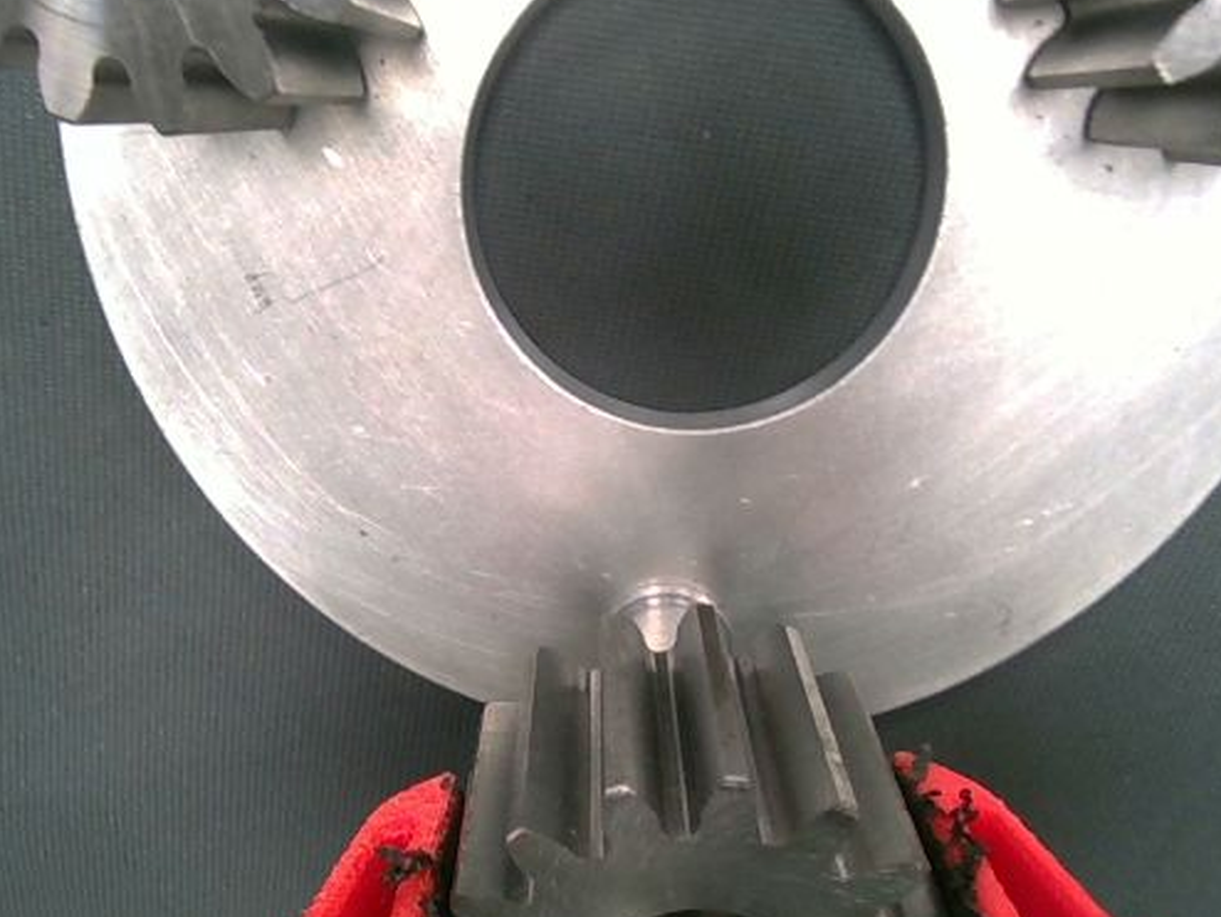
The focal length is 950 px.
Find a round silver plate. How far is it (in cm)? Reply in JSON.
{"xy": [1113, 307], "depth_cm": 10.5}
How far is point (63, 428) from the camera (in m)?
0.124
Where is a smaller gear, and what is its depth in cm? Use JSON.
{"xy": [690, 893], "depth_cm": 7.5}
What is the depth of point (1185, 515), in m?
0.114
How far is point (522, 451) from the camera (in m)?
0.115
